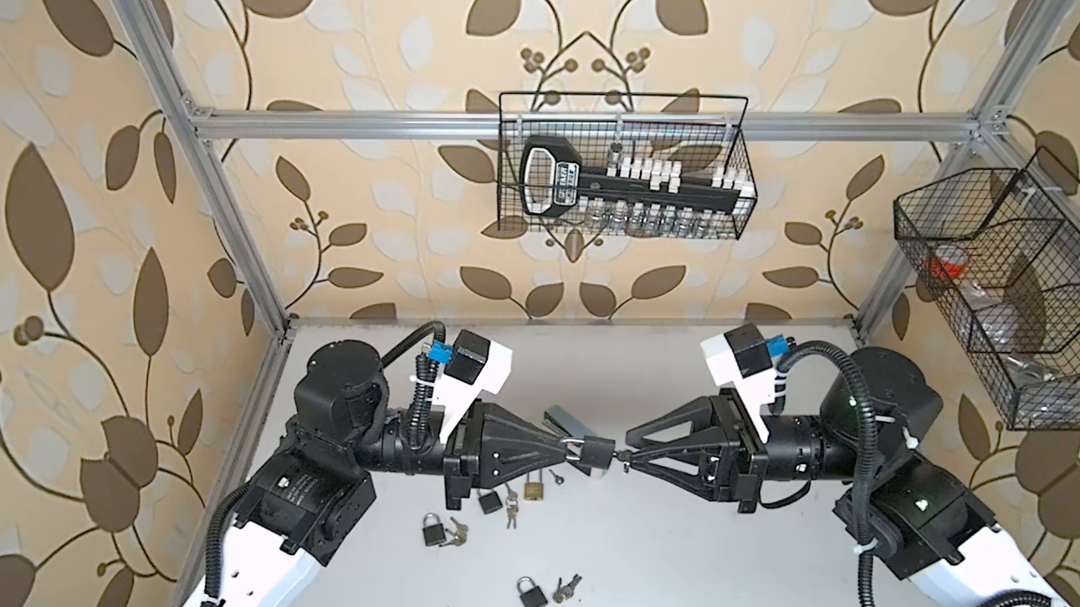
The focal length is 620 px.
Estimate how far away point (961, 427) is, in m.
1.007
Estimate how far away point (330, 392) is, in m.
0.458
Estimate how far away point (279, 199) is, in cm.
105.4
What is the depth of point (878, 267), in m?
1.163
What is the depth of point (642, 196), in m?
0.864
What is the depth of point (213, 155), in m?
0.995
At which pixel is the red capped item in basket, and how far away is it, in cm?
(947, 262), 89.8 cm
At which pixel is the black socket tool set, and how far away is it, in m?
(553, 177), 0.858 m
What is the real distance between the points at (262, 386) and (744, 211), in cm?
92.4
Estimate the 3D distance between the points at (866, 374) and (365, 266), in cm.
94.2
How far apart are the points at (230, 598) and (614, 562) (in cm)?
55.7
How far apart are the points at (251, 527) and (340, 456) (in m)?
0.082
